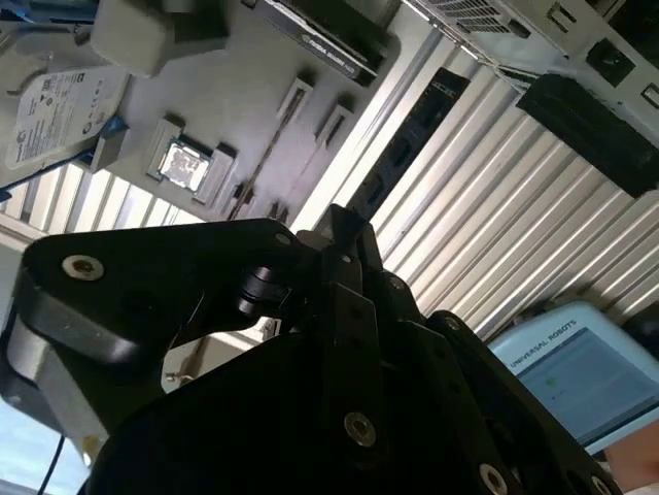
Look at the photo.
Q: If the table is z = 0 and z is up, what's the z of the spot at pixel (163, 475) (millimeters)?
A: It's 314 mm up.
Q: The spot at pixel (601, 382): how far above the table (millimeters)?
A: It's 31 mm up.
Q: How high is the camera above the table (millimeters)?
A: The camera is at 345 mm.
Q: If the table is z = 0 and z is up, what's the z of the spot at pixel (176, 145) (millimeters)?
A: Its height is 19 mm.
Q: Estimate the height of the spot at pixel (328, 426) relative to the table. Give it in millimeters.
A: Its height is 305 mm.
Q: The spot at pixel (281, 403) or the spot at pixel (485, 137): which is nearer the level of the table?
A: The spot at pixel (485, 137) is lower.
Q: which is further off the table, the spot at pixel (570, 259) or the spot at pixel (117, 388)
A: It's the spot at pixel (117, 388).
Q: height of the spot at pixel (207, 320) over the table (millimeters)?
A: It's 269 mm up.
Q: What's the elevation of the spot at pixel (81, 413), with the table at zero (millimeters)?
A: It's 303 mm up.
